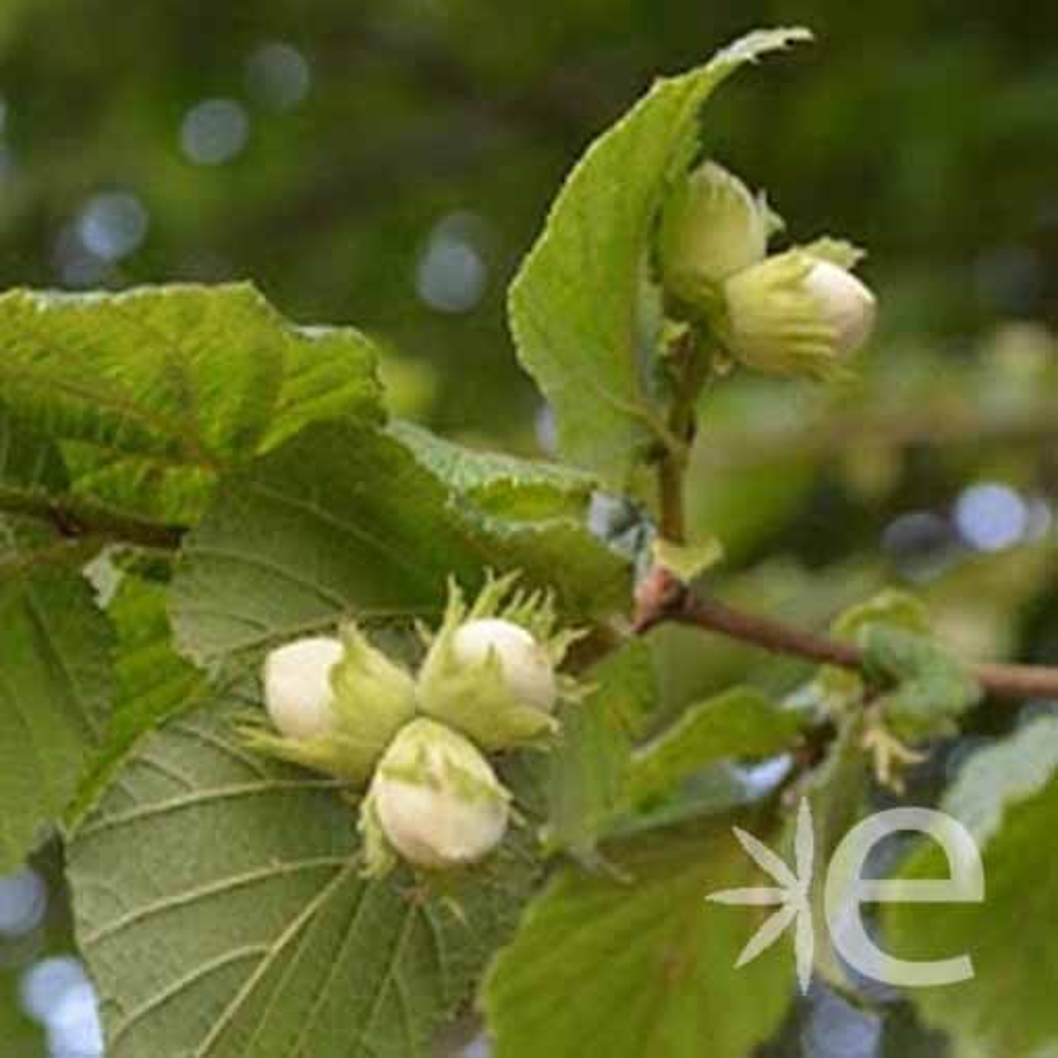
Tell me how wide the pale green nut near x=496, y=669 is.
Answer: 0.8in.
